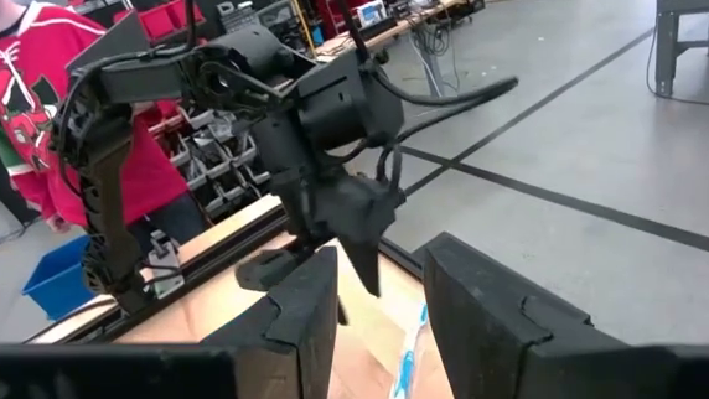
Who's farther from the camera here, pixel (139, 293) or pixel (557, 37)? pixel (557, 37)
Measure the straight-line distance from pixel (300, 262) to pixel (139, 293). 0.47 metres
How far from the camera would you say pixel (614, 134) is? 2.14 metres
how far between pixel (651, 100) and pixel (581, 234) 1.19 metres
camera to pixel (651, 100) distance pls 2.28 metres
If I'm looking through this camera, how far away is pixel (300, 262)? 0.35 metres
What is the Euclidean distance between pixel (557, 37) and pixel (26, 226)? 5.36 metres
